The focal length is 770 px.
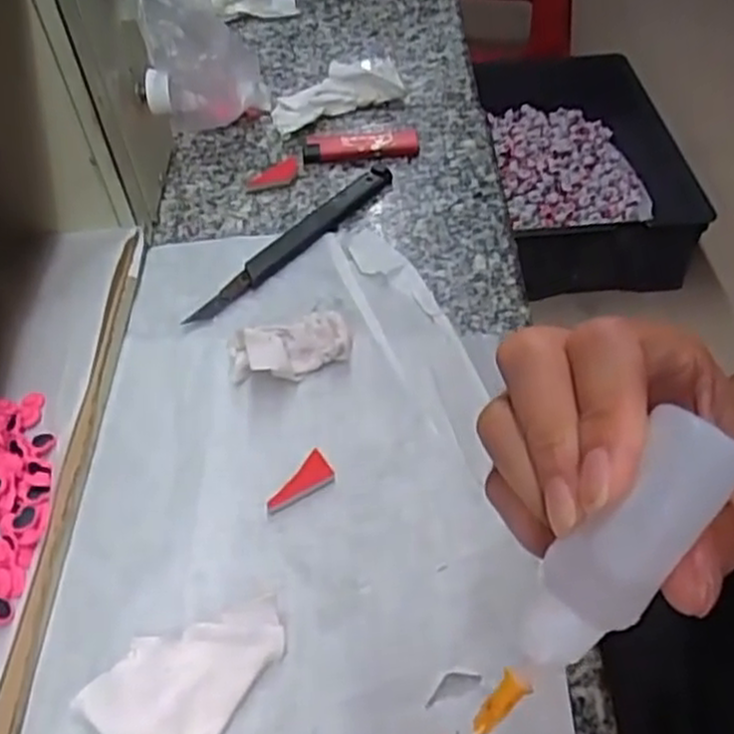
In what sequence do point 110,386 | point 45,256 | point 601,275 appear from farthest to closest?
point 601,275, point 45,256, point 110,386

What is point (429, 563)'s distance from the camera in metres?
0.329

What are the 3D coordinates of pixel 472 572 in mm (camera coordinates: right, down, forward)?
(44, 85, 326)

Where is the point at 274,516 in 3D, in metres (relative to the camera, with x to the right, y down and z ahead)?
(-0.041, 0.066, 0.343)

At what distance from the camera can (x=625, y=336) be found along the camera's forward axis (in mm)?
181

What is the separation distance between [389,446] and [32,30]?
0.261 meters

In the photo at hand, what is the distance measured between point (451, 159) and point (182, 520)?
0.308 meters

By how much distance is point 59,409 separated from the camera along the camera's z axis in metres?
0.360

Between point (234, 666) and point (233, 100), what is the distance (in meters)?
0.377

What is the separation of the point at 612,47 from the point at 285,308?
90.93 inches

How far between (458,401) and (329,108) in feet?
0.918

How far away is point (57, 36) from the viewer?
13.86 inches

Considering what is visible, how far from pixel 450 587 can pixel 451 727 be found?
5.3 cm

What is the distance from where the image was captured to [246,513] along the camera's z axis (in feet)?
1.127

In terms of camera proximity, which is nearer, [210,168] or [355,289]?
[355,289]

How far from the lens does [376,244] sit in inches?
18.15

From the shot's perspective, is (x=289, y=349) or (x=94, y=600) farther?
(x=289, y=349)

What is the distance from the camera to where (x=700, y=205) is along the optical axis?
5.148 ft

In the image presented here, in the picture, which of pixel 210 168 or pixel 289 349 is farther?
pixel 210 168

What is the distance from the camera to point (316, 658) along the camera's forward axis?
0.305 meters

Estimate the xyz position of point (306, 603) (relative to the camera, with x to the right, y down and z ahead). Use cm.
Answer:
(-2.5, 9.6, 31.8)

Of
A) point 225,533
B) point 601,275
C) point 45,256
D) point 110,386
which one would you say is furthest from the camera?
point 601,275

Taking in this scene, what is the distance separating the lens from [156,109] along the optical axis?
45.6 centimetres
